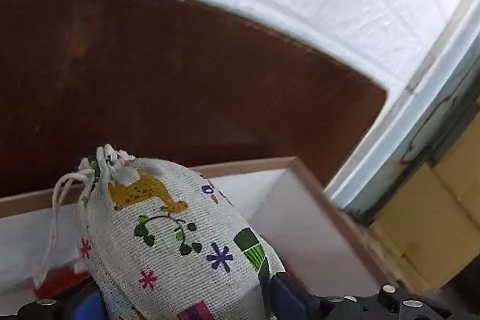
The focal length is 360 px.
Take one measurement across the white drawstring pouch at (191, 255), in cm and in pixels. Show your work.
True size ≈ 6.5 cm
Endpoints: (103, 297), (251, 228)
Size in pixels = √((251 − 103)² + (297 − 228)²) = 163 px
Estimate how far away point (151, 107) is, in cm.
21.5
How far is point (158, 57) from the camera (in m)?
0.189
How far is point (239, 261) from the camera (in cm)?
13.2
